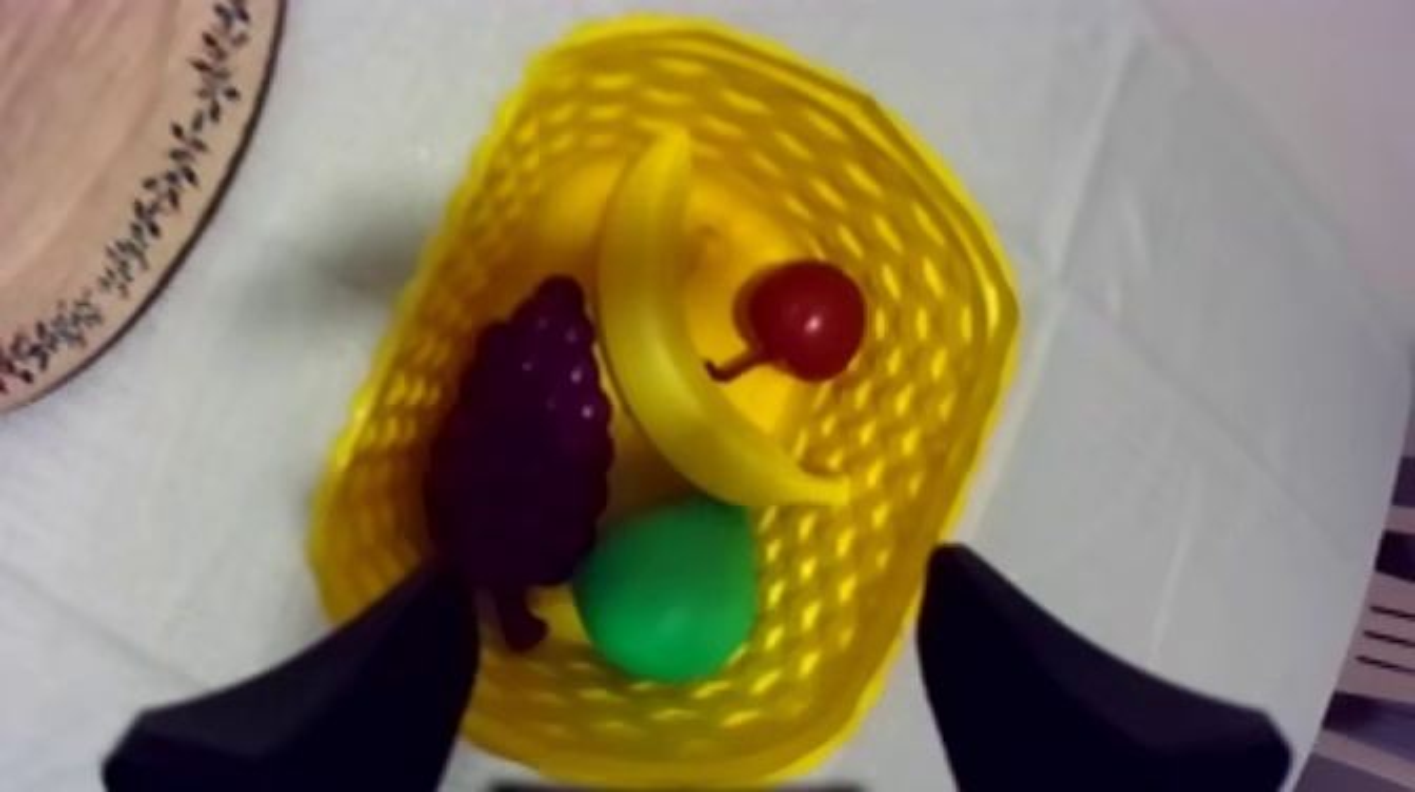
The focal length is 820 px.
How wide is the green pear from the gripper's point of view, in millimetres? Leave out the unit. 64
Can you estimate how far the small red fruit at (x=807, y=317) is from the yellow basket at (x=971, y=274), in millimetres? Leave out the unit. 63
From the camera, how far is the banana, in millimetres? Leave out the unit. 288
